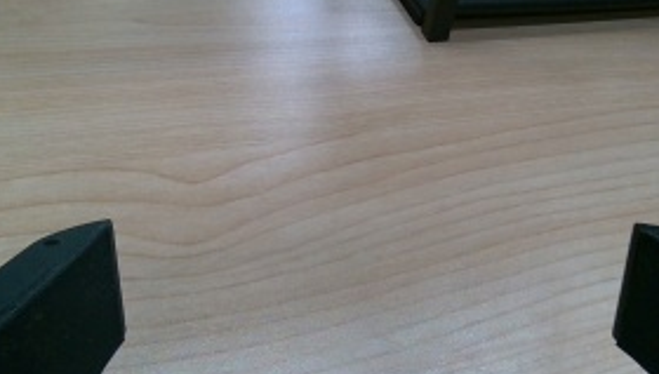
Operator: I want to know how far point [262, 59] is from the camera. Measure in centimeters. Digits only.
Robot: 21.6
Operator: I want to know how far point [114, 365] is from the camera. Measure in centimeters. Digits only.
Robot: 11.9
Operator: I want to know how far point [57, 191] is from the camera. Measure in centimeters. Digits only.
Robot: 15.8
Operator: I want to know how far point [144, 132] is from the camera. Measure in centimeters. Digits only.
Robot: 17.9
